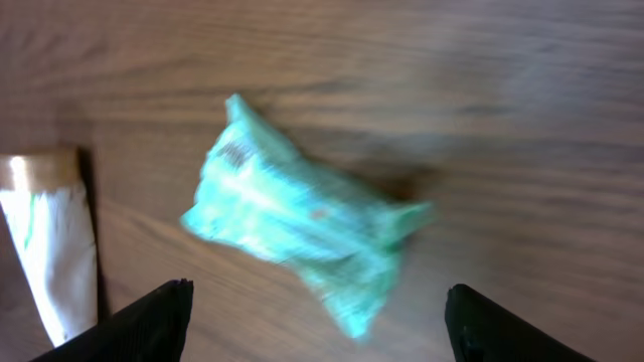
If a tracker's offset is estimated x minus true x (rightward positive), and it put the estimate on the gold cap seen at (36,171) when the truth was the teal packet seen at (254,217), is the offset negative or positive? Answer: negative
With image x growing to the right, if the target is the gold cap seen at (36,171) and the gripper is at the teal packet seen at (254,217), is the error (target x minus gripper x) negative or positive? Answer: negative
